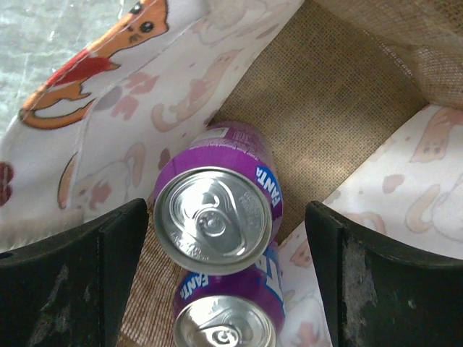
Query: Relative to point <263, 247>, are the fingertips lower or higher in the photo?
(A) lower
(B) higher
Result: B
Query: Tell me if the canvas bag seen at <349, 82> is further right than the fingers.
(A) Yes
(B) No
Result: A
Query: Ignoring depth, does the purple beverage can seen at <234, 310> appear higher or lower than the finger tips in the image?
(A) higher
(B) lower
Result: B
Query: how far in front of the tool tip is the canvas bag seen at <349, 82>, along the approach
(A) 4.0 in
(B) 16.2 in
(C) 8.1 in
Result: A
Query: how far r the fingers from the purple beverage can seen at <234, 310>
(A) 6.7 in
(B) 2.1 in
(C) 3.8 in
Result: B
